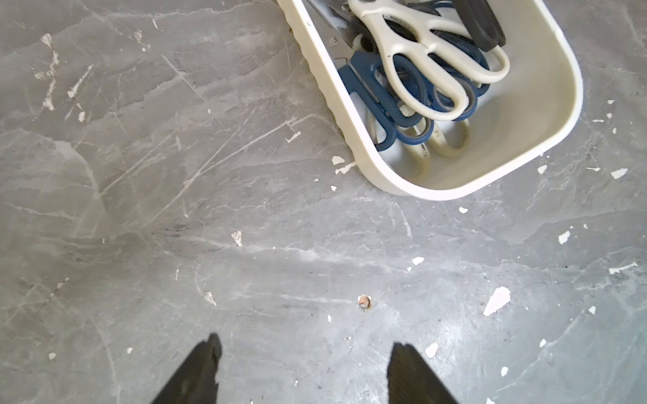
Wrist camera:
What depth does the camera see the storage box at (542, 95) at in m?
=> 0.251
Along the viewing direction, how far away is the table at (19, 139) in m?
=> 0.231
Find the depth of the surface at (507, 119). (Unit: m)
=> 0.275
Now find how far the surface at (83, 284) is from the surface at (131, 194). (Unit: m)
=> 0.065
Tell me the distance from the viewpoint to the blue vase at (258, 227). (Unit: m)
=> Not in frame.
